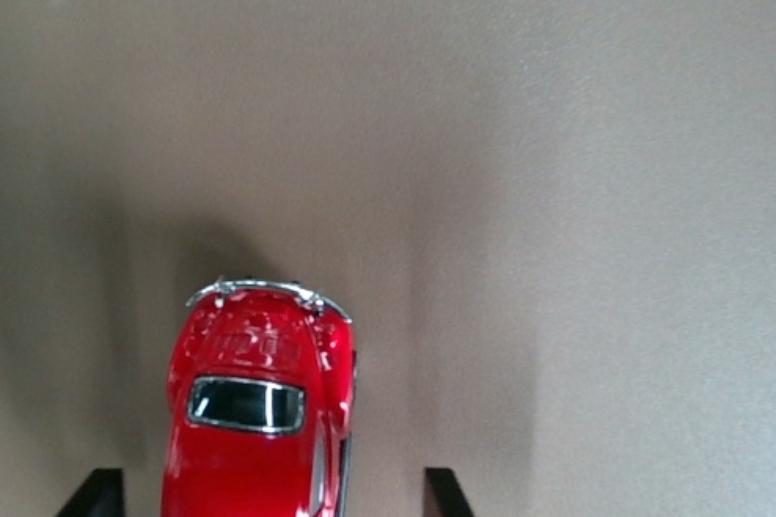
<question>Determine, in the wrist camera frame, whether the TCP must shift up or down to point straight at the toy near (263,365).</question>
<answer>up</answer>
